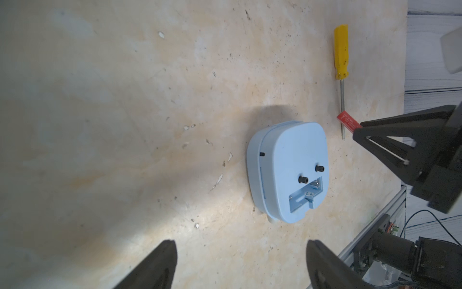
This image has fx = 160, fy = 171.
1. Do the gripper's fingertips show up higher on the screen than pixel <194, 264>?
yes
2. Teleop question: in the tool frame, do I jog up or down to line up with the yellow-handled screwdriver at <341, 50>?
up
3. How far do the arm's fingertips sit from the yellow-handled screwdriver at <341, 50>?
0.282 meters
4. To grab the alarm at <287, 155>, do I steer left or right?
right
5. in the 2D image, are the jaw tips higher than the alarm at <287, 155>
no
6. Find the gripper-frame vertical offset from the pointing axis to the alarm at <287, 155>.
0.021 meters up
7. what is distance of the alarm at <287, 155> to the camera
0.144 meters
